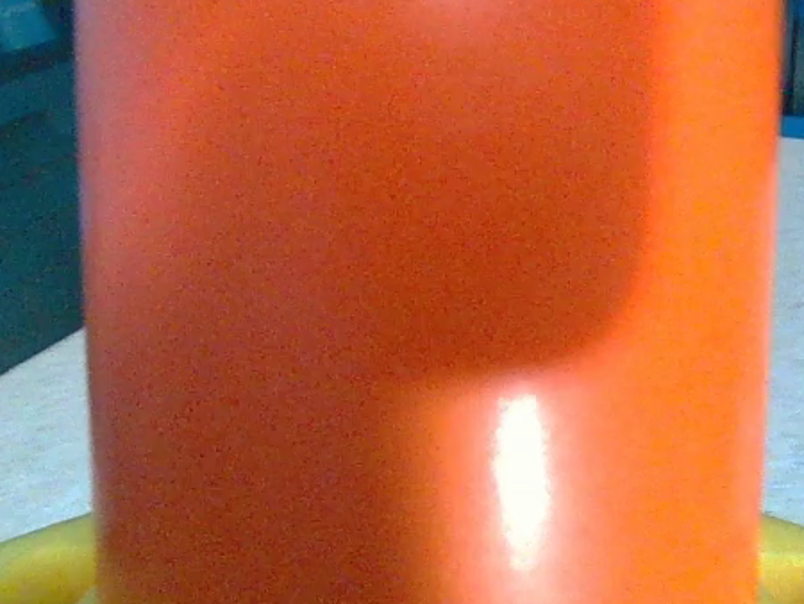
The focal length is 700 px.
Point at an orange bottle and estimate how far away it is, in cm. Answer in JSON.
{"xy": [431, 97], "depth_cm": 4.2}
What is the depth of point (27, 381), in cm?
49.6
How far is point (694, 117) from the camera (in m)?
0.044
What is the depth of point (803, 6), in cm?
57.7
